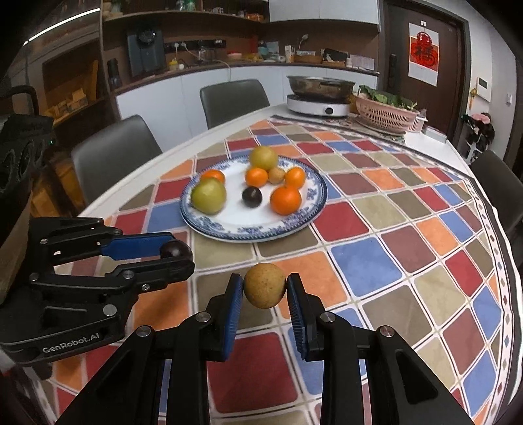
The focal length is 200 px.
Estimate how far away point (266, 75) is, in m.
1.32
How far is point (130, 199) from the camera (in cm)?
31.5
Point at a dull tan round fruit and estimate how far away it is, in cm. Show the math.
Pixel: (264, 285)
Opposite edges: (263, 309), (266, 262)
Apparent span = √((266 - 263)² + (309 - 262)²) = 47 px
Real span ≈ 2.9 cm
Depth = focal length · real span / apparent span = 200 · 2.9 / 47 = 12.3 cm
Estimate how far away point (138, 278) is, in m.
0.09
